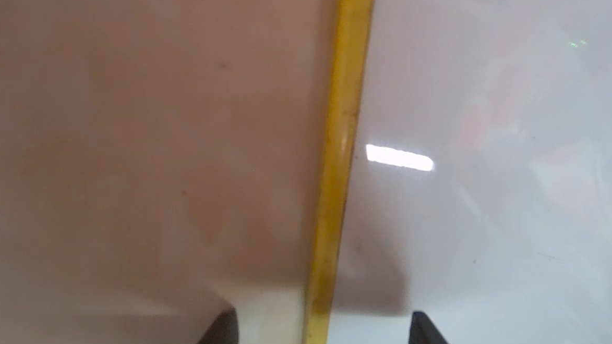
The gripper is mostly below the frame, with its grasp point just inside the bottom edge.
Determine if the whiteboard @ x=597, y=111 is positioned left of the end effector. no
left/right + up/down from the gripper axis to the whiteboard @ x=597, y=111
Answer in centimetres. 6.8 cm to the right and 5.2 cm up.
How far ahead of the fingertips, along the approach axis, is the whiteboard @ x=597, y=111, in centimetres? Approximately 1.7 cm.
